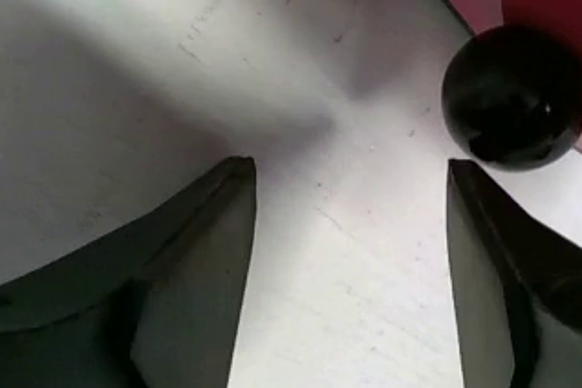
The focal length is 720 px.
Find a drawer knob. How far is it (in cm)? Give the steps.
Location: (515, 96)
Edges: (515, 26), (515, 171)
Size in the image = 171 − 26 = 145 px
Physical size ≈ 2.9 cm
Distance = focal length × physical size / size in the image = 720 × 2.9 / 145 = 14.4 cm
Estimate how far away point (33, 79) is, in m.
0.113
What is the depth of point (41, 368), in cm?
5.8
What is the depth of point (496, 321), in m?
0.085
